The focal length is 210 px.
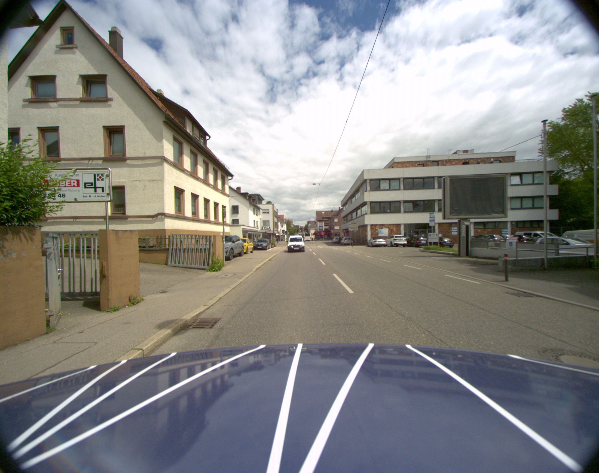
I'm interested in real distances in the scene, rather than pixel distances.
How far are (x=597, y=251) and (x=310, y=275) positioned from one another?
34.8 ft

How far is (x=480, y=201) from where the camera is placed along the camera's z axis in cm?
1367

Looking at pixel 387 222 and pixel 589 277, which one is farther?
pixel 387 222

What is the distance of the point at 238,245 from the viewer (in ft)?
47.9

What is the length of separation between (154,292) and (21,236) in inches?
143

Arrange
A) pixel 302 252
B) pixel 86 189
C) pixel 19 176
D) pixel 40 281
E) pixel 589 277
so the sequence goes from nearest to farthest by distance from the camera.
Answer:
pixel 19 176, pixel 40 281, pixel 86 189, pixel 589 277, pixel 302 252

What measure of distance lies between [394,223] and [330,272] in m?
27.6

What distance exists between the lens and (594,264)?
6874mm

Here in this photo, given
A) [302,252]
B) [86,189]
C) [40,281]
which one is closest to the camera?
[40,281]

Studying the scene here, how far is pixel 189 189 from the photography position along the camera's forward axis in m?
13.2

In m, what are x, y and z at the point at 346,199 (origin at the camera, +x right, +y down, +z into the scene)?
(12.05, -10.47, 55.70)

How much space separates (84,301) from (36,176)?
3.28 m

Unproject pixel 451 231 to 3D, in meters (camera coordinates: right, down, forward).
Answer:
(23.59, -1.23, 32.87)

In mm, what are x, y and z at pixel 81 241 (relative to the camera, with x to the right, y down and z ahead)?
(-5090, 73, 4886)

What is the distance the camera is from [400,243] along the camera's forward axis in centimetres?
2781

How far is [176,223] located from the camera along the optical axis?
11790 millimetres

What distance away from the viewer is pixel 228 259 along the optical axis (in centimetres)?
1272

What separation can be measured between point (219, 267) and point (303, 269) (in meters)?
4.12

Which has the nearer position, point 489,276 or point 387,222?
point 489,276

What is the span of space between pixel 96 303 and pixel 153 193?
8.16 m

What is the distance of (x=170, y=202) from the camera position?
11.2 meters

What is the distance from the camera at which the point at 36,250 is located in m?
3.20
